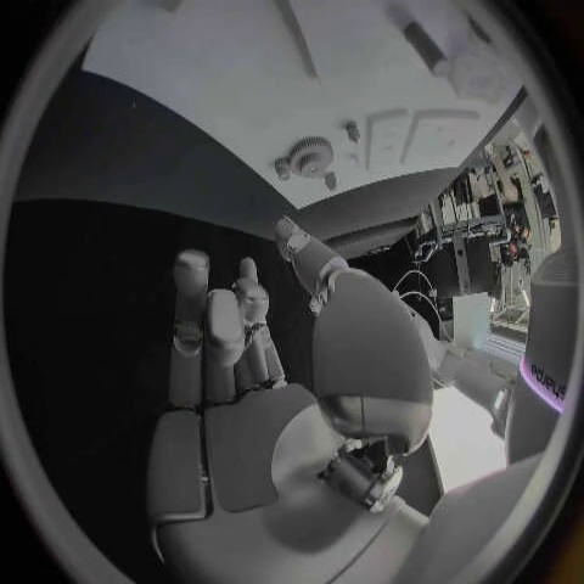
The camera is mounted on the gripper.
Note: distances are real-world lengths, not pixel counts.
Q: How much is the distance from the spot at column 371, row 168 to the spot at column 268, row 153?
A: 17.9 cm
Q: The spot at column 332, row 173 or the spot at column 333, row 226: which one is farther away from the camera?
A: the spot at column 333, row 226
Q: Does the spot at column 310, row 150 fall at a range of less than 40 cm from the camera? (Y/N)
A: Y
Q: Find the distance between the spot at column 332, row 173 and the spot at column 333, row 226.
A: 36.2 cm
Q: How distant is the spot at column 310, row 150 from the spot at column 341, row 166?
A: 8.3 cm
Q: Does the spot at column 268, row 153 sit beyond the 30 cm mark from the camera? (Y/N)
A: N
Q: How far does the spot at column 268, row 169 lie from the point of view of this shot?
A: 21.2 cm
